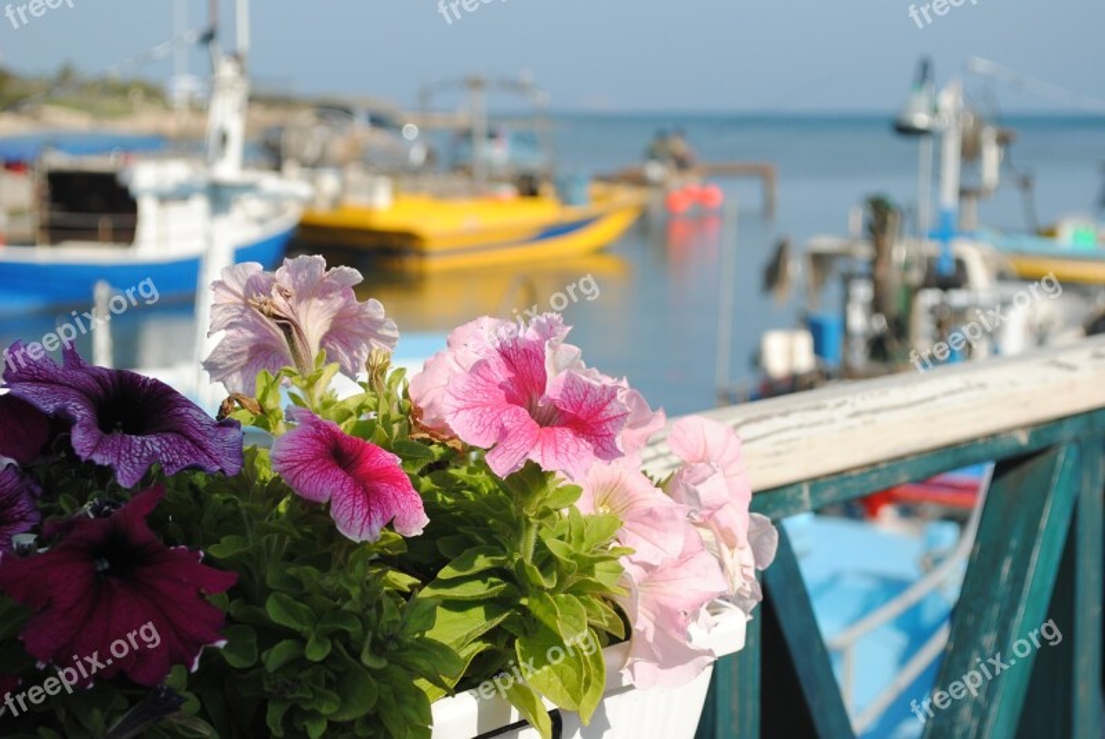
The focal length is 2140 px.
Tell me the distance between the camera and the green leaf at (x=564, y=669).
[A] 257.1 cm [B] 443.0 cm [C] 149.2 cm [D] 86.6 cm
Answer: [D]
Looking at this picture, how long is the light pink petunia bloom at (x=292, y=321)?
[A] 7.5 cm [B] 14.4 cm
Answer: [A]
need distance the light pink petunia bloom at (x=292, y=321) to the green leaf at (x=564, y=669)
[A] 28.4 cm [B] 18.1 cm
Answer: [B]
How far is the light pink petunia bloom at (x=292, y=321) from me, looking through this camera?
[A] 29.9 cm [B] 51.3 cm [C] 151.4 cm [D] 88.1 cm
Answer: [D]
